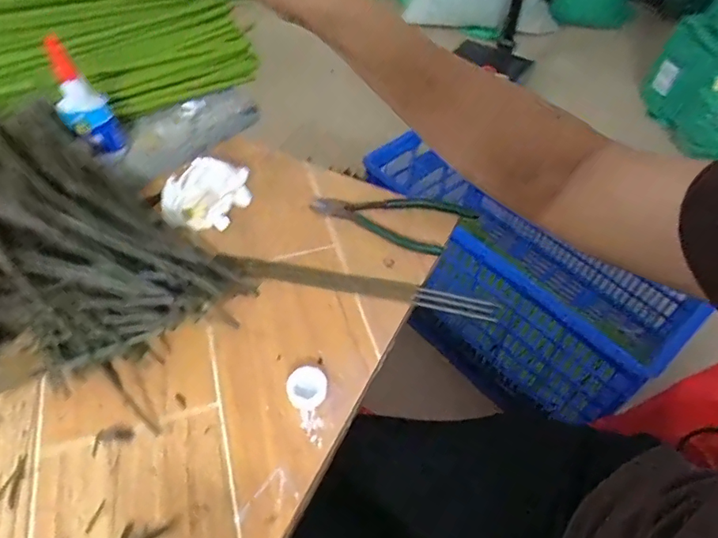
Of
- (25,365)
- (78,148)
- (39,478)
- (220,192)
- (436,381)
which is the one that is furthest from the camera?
(436,381)

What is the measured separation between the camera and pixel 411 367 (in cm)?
118.4

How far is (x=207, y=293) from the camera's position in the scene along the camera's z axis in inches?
18.90

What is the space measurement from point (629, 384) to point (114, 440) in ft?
2.366

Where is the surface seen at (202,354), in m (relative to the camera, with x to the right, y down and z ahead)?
(-0.140, 0.076, 0.454)

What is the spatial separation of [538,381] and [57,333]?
0.825m

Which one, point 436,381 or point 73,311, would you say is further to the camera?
point 436,381

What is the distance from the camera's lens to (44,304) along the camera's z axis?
41.9cm

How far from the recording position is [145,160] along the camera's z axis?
1.907ft

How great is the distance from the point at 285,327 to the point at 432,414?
772 mm

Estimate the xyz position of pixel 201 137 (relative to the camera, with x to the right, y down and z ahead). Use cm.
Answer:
(-18.7, -15.7, 60.4)

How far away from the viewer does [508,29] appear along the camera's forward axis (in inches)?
82.78

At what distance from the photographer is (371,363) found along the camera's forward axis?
45.6 cm

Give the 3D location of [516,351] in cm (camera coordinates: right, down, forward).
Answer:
(30.2, 15.9, 96.9)

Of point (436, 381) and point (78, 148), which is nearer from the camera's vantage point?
point (78, 148)

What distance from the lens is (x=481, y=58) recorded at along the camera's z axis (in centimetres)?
226.1

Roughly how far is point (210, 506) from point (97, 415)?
124mm

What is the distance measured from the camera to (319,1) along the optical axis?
32.1 centimetres

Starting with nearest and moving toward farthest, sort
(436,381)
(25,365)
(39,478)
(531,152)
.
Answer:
(531,152)
(39,478)
(25,365)
(436,381)

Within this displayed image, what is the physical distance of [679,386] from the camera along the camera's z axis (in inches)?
23.96

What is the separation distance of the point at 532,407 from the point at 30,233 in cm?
90.9

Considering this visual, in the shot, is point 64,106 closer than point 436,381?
Yes

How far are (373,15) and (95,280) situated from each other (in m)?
0.318
